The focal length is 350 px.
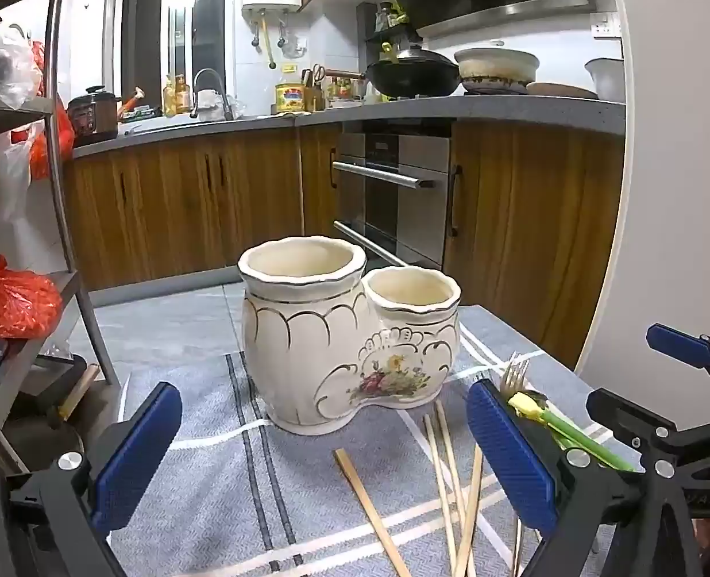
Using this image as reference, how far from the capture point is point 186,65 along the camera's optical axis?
5.498 feet

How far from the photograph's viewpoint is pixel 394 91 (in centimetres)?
111.3

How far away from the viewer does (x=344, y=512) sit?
19.4 cm

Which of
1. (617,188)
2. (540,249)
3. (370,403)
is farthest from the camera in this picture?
(540,249)

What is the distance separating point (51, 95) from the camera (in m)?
0.482

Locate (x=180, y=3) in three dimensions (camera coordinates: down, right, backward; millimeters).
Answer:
(-1803, -1036, -1466)

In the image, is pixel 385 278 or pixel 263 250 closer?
pixel 263 250

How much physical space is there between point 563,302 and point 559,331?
50 millimetres

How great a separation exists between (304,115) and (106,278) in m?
1.186

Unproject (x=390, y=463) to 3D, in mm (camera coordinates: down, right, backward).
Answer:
(125, 28, -232)

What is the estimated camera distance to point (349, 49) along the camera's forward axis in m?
1.726

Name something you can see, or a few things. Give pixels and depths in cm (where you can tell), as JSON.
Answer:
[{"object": "oven", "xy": [389, 187]}, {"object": "cream ceramic two-pot utensil holder", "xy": [348, 337], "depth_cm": 22.2}, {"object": "grey plaid cloth", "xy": [223, 520], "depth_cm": 17.7}]

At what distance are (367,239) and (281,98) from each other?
3.895 feet

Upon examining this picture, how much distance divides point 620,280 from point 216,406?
424mm

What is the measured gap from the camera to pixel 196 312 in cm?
142.2

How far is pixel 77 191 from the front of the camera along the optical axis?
116.2cm

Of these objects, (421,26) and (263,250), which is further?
(421,26)

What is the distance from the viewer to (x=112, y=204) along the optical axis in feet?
4.155
